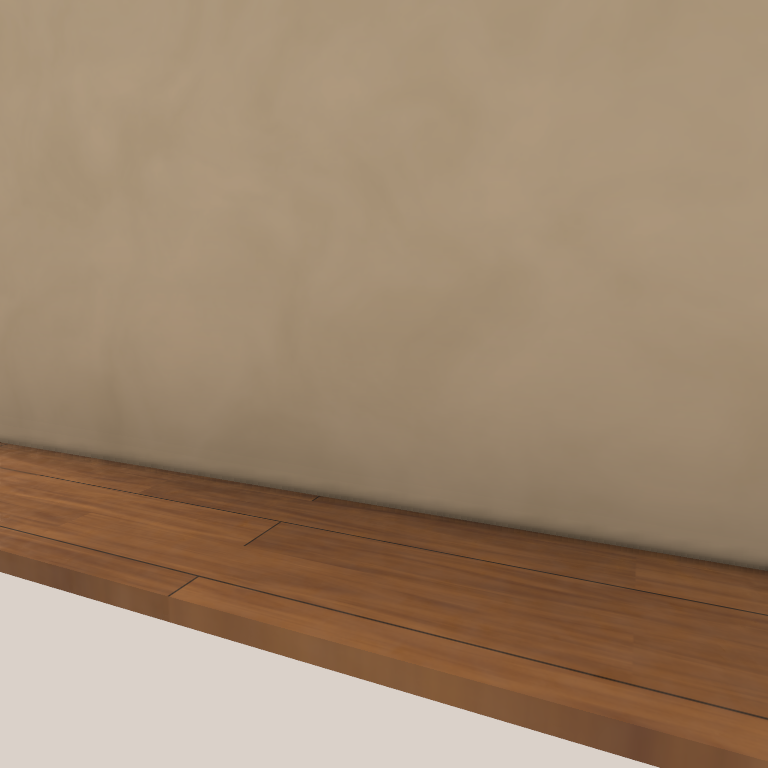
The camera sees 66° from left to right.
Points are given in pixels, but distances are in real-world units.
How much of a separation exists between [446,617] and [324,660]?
8.26 inches

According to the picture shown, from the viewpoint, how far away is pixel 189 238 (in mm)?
1572

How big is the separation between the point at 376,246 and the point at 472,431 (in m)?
0.48

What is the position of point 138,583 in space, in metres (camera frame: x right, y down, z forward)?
(-0.452, 0.367, 1.092)

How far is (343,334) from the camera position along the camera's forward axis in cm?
143.4

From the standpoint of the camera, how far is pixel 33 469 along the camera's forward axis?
5.703 feet

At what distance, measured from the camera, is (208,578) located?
111.1 cm

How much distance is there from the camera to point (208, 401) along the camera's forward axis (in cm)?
163.3

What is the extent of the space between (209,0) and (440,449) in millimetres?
1214

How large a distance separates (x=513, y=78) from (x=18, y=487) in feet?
5.17

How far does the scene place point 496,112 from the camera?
3.981 ft

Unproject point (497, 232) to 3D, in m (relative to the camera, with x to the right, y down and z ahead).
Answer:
(0.239, -0.319, 1.251)

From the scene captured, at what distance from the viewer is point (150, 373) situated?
5.584 feet

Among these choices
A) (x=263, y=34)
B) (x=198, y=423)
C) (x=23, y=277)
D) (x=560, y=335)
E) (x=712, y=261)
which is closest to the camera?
(x=712, y=261)

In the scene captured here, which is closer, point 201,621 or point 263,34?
point 201,621

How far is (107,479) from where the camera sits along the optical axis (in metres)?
1.66

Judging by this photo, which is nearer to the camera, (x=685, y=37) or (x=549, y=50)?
(x=685, y=37)

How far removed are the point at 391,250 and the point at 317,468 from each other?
1.905ft

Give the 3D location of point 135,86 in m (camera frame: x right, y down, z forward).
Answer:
(-0.654, -0.783, 1.563)

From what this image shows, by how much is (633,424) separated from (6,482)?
63.33 inches

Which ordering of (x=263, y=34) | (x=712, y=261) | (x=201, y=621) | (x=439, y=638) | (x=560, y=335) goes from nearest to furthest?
(x=439, y=638)
(x=201, y=621)
(x=712, y=261)
(x=560, y=335)
(x=263, y=34)

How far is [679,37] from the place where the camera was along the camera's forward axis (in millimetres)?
1068
